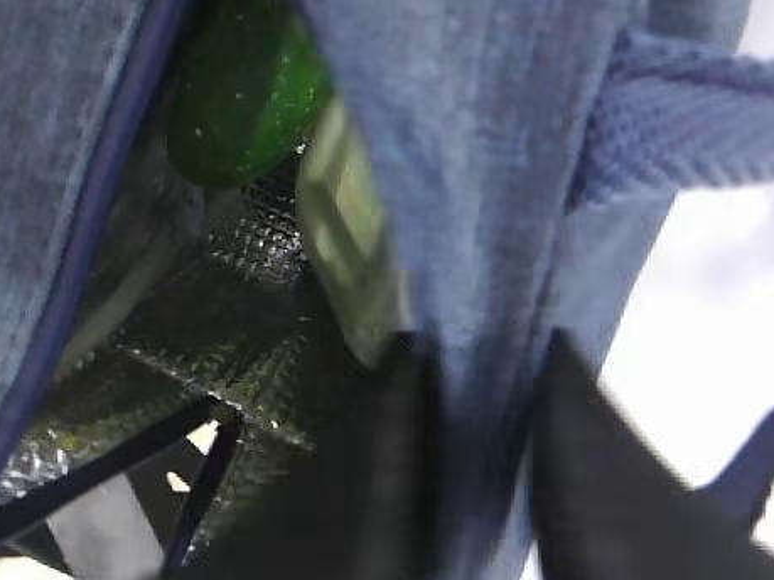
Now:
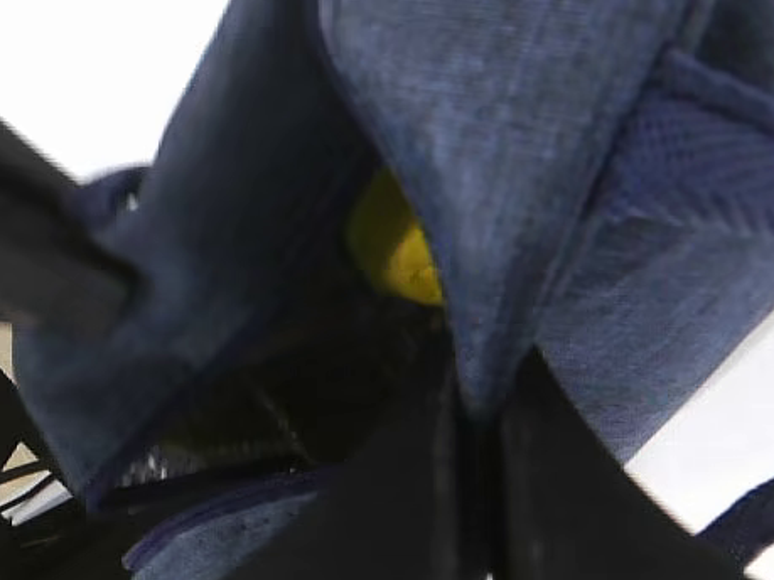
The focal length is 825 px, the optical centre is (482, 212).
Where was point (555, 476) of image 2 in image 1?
on the gripper
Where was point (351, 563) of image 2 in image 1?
on the gripper
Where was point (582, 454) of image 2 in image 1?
on the gripper
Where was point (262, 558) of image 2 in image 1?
on the gripper
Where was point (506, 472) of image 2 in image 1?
on the gripper
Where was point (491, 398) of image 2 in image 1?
on the gripper
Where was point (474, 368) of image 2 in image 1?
on the gripper
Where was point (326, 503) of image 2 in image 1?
on the gripper
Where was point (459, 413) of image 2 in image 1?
on the gripper
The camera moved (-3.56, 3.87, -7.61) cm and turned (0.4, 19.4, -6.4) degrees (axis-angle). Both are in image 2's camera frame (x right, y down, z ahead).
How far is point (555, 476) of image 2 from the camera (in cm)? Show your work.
Match in image 1: it moves with the camera, so can't triangulate
Depth by eye ≈ 8.0 cm
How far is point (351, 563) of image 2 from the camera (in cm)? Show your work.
Match in image 1: it moves with the camera, so can't triangulate
Depth by eye ≈ 6.6 cm
